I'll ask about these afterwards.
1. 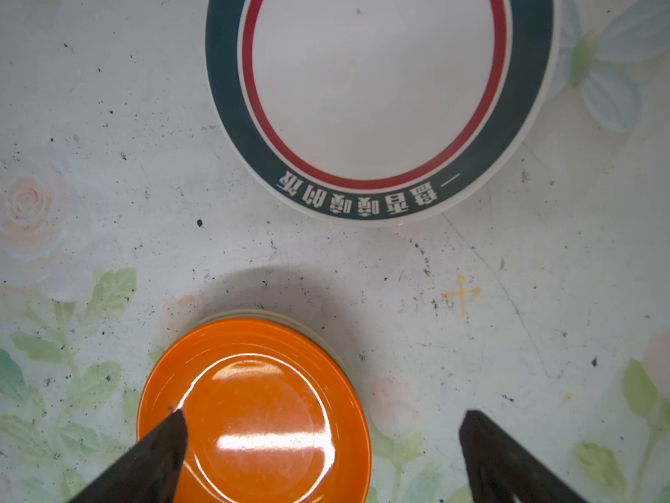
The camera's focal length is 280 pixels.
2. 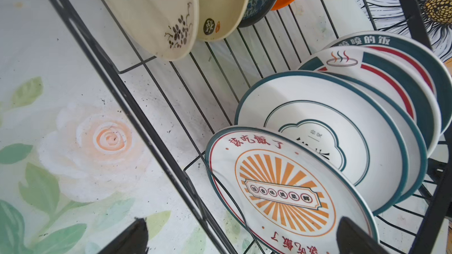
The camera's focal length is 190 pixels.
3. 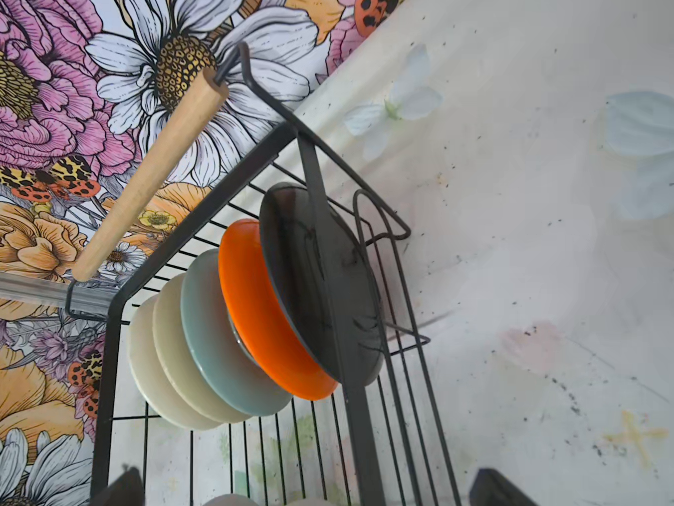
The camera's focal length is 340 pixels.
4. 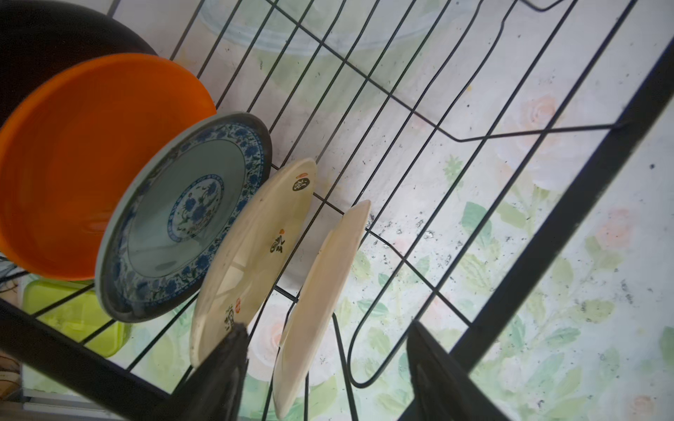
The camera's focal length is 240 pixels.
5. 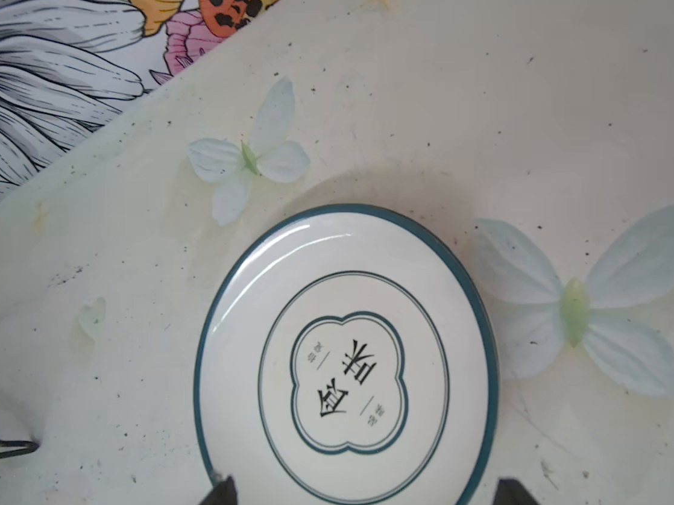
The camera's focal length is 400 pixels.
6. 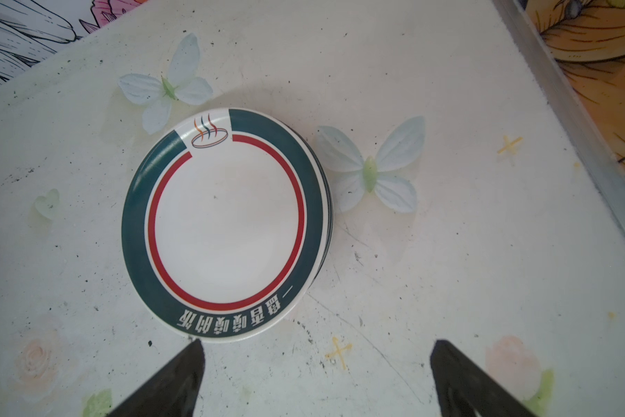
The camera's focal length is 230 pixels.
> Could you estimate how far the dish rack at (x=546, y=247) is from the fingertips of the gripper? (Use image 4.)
The gap is 11.1 cm.
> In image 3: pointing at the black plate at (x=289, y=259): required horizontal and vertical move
Shift it 0.9 cm left and 1.7 cm up.
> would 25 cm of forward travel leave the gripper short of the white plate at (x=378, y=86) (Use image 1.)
No.
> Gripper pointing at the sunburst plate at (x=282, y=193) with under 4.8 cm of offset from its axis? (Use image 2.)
No.
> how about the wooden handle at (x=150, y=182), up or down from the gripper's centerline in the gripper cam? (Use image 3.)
Up, as the camera sees it.
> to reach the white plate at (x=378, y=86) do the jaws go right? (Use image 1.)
Yes.
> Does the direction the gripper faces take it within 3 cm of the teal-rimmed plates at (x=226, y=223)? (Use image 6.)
No.
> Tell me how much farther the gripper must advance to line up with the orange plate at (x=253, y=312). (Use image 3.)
Something like 11.5 cm.
